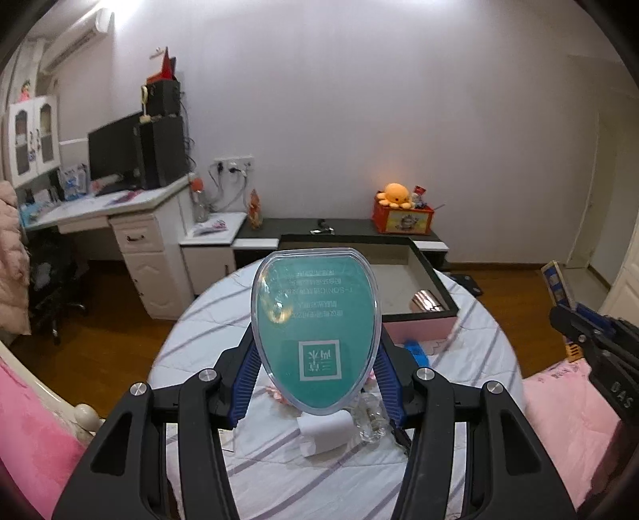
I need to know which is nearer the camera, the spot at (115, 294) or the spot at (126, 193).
the spot at (126, 193)
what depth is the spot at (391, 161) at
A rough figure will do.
135 cm
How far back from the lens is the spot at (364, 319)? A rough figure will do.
9 cm
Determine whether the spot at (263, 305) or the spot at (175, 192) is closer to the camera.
the spot at (263, 305)
